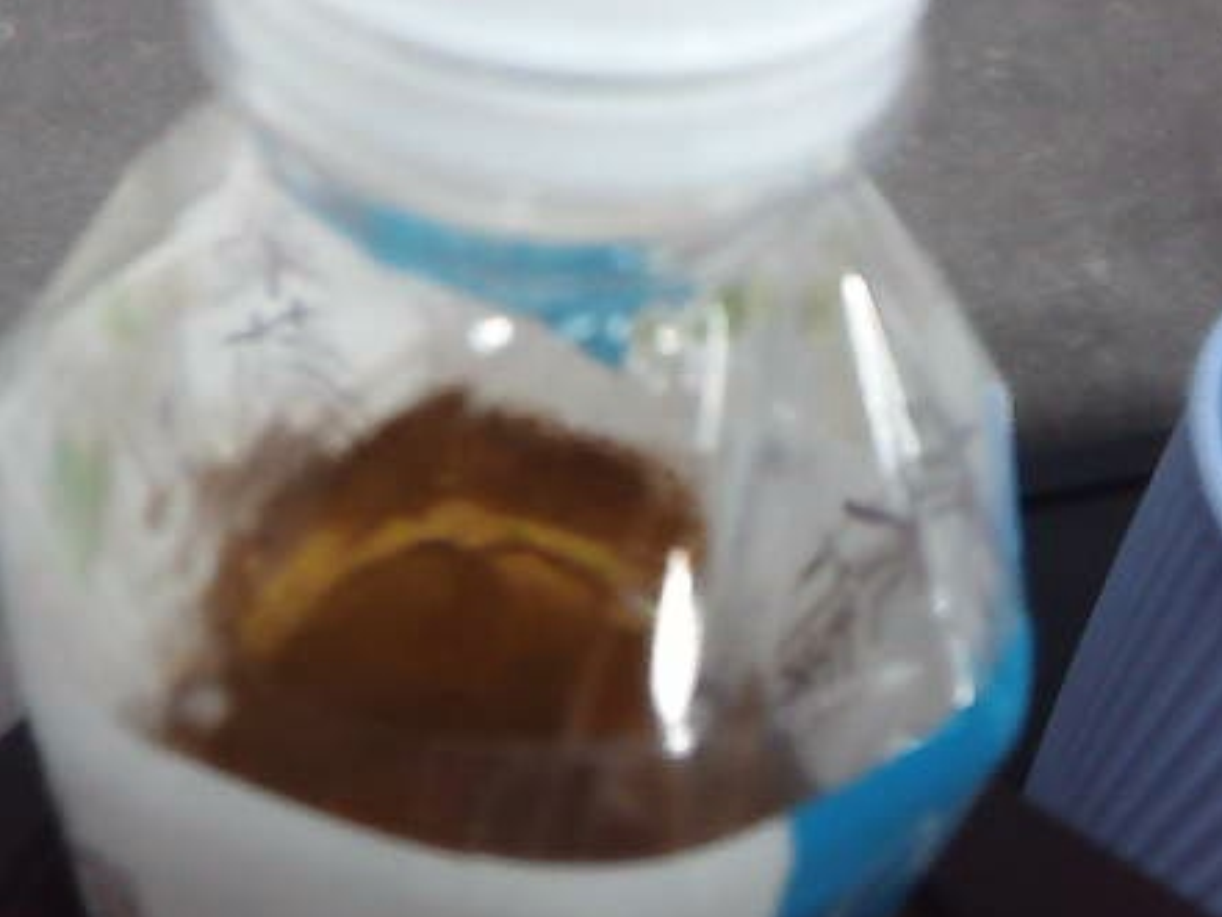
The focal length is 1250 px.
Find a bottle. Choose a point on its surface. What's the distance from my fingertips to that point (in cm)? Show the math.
Where the fingertips would meet: pixel (471, 611), depth ≈ 12.3 cm
Bottle: pixel (491, 458), depth ≈ 22.2 cm
Forward = object depth − fingertip depth = 22.2 − 12.3 = 9.9 cm
Right of the fingertips ≈ 0.4 cm
Down from the fingertips ≈ -0.3 cm
Straight-line distance = √(forward² + right² + down²) = √(9.9² + 0.4² + (-0.3)²) = 9.9 cm
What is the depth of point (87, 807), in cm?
8.3
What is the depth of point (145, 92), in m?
0.370
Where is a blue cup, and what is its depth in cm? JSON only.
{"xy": [1181, 757], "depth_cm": 15.0}
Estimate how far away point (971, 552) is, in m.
0.250
